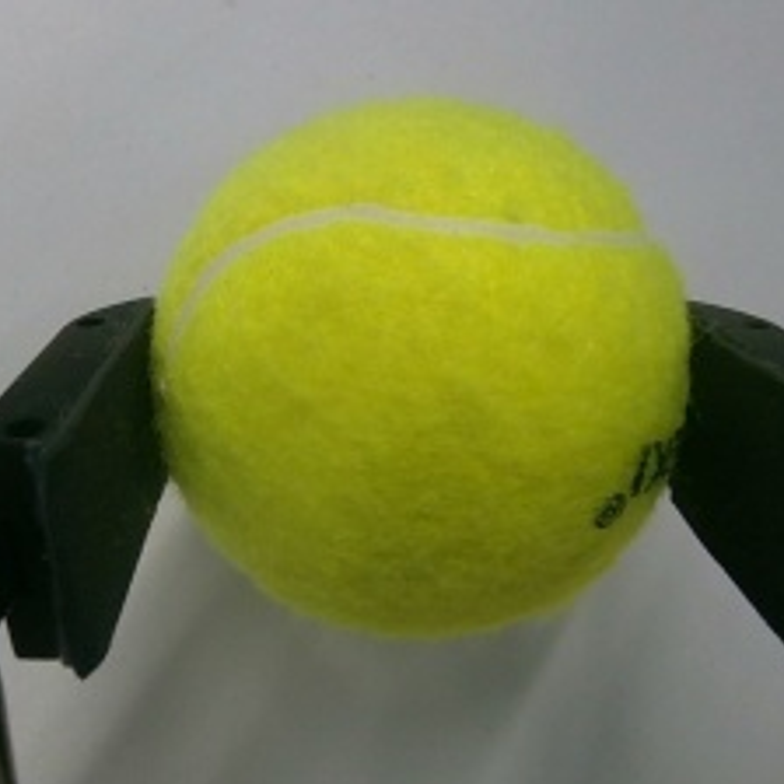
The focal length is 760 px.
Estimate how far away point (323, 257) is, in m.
0.081
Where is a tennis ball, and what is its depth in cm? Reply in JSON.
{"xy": [421, 327], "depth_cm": 7.9}
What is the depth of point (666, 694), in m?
0.133
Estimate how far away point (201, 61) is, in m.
0.172
